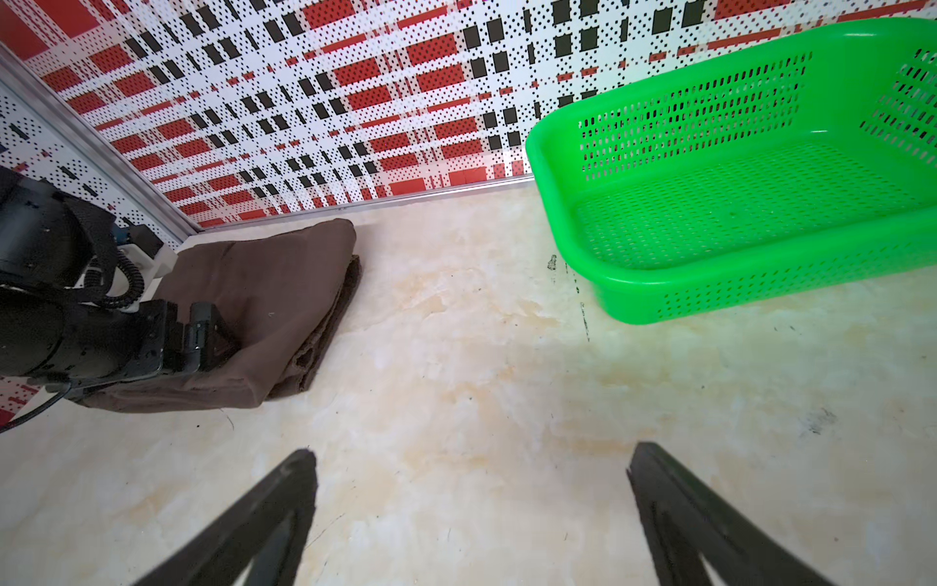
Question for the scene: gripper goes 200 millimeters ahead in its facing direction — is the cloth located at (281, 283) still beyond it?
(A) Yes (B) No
A
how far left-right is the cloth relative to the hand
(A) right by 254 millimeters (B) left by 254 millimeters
B
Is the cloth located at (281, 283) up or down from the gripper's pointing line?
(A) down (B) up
A
